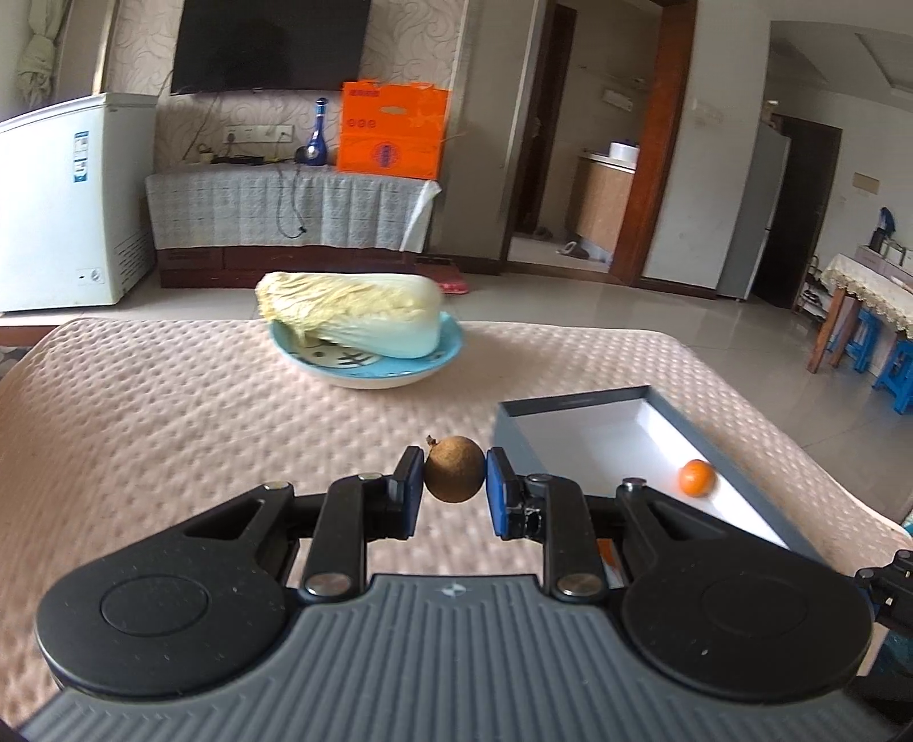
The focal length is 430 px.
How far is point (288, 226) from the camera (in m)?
1.554
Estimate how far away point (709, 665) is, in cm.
3.8
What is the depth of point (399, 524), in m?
0.099
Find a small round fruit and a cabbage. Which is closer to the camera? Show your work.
Small round fruit: at (455, 467), depth ≈ 13.0 cm
Cabbage: at (375, 313), depth ≈ 40.3 cm
Compare the depths: 13.0 < 40.3
Closer to the camera: small round fruit
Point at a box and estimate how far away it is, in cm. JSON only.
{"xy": [391, 127], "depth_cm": 145.6}
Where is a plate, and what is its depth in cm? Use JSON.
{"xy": [356, 372], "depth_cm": 38.9}
